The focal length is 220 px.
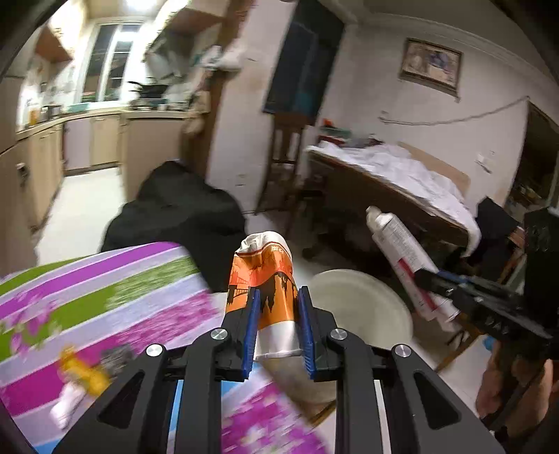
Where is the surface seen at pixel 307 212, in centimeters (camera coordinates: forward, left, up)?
(215.3, -28.8, 26.1)

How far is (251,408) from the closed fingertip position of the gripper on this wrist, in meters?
0.237

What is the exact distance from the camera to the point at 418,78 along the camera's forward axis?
1.218m

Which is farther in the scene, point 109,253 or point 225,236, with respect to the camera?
point 225,236

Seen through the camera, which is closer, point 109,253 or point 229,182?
point 109,253

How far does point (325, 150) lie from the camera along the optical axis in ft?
3.254

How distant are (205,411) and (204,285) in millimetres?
401

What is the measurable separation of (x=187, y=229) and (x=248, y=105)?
97.0 cm

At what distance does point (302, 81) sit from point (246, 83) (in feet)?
2.222

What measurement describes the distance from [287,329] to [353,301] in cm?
43.0

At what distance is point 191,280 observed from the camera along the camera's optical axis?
1.366 ft

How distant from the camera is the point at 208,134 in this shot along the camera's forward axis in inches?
50.11

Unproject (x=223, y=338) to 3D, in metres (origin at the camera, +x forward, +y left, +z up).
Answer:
(0.073, 0.021, -0.038)

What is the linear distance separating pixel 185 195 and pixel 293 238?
90.1cm

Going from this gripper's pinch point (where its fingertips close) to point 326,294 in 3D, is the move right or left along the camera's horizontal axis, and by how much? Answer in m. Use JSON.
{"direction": "right", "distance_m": 0.109}

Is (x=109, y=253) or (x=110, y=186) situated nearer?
(x=109, y=253)

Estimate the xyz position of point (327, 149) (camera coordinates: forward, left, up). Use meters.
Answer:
(1.003, -0.243, 0.448)

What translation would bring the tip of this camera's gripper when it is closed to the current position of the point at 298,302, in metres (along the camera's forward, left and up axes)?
(-0.019, -0.011, 0.000)

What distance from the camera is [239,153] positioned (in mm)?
1502

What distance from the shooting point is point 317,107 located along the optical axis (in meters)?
1.879

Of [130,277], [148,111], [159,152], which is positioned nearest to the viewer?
[130,277]

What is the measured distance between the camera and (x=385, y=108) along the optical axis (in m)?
1.572

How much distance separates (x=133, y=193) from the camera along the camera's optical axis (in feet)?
4.384

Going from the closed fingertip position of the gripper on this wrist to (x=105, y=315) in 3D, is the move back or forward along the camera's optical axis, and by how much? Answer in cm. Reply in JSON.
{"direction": "forward", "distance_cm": 14.0}

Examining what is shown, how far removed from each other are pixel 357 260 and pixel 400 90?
1.643m

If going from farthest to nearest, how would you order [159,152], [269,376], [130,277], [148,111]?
[159,152] > [148,111] > [130,277] > [269,376]

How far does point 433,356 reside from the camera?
2.999 ft
